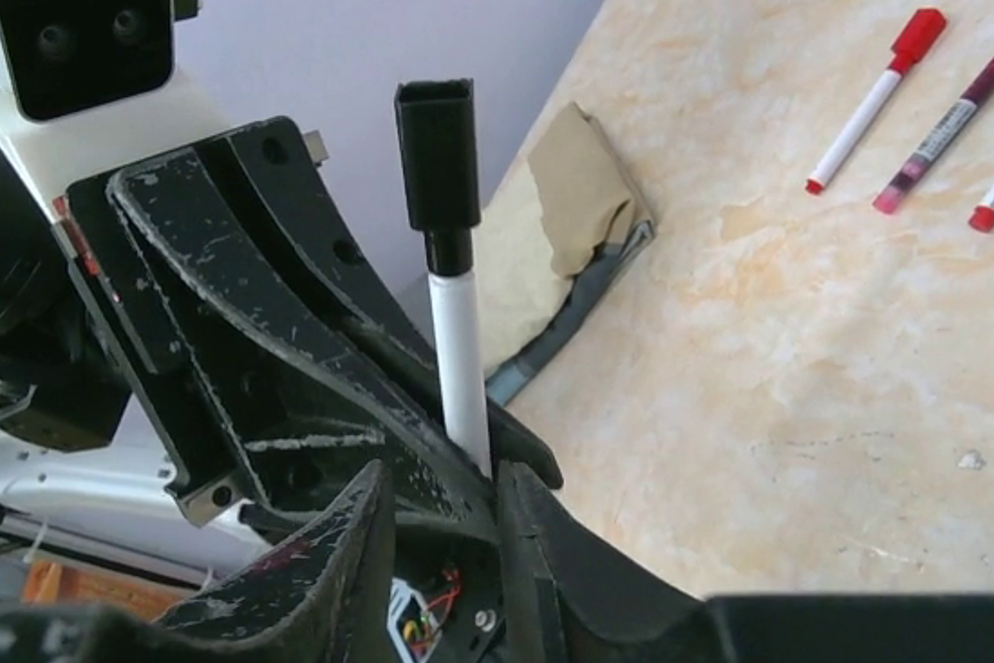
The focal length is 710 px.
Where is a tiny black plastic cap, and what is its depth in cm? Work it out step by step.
Position in the image: (434, 111)
Endpoints: (433, 82), (442, 230)
Apparent size = √((442 - 433)² + (230 - 82)²) = 148 px
Physical size ≈ 2.4 cm
Distance = focal length × physical size / apparent size = 710 × 2.4 / 148 = 11.5 cm
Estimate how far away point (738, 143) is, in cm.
45.5
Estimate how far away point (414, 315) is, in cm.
67.2
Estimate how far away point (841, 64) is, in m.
0.412
